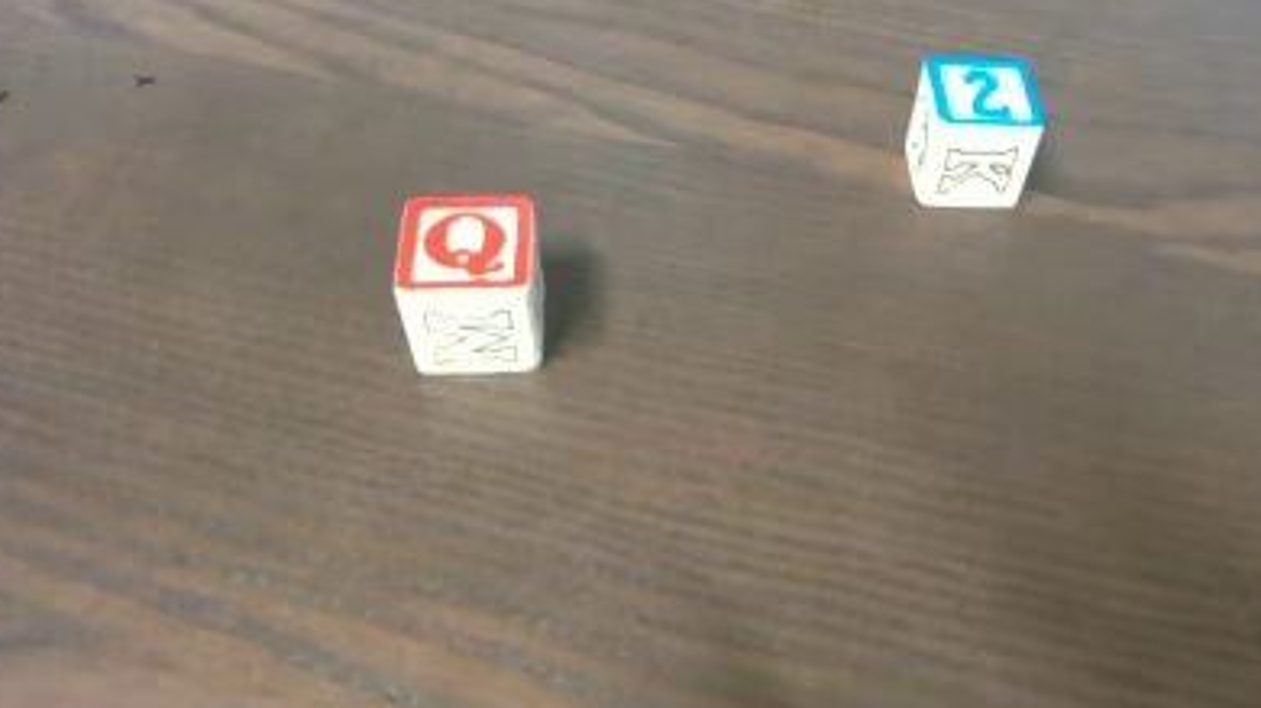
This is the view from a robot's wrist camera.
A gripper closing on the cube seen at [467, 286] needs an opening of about 32 millimeters.
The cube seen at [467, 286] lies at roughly 233 millimeters from the camera.
